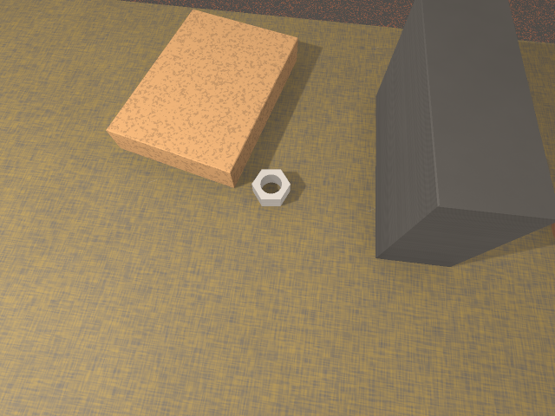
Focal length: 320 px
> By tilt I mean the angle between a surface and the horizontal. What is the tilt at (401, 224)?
Approx. 90°.
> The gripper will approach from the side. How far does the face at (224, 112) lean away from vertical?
Approx. 90°.
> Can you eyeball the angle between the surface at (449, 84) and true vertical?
Approx. 90°.
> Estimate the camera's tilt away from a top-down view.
Approx. 23°.
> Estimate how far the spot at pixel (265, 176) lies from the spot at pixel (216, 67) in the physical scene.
Approx. 136 millimeters.
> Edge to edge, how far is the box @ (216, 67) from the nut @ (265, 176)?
Approx. 19 millimeters.
